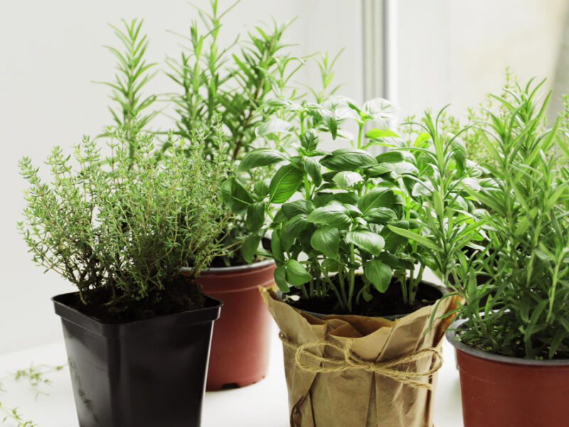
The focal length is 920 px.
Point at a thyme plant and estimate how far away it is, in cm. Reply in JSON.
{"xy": [125, 216], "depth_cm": 65.7}
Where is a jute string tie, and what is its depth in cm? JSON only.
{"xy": [365, 364], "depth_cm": 62.3}
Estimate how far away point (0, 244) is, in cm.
88.2
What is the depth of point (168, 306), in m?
0.665
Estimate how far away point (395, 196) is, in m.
0.643
